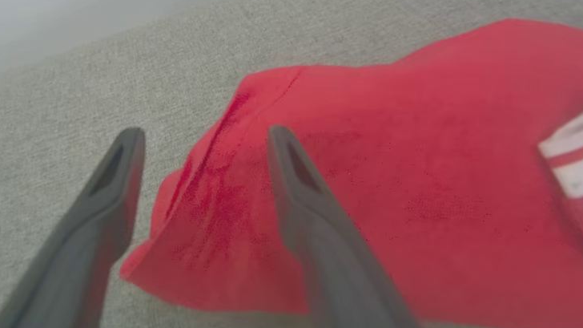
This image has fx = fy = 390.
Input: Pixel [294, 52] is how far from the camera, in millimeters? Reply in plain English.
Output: 216 millimeters.
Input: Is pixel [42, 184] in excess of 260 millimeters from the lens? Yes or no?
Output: No.
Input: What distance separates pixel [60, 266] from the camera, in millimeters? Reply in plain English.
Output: I'd say 64 millimeters.
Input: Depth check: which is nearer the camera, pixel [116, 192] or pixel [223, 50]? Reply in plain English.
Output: Pixel [116, 192] sits closer.
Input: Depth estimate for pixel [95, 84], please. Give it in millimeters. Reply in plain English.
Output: About 214 millimeters from the camera.
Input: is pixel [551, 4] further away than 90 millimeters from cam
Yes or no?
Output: Yes.
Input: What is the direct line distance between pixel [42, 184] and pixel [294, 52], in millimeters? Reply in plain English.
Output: They're about 149 millimeters apart.
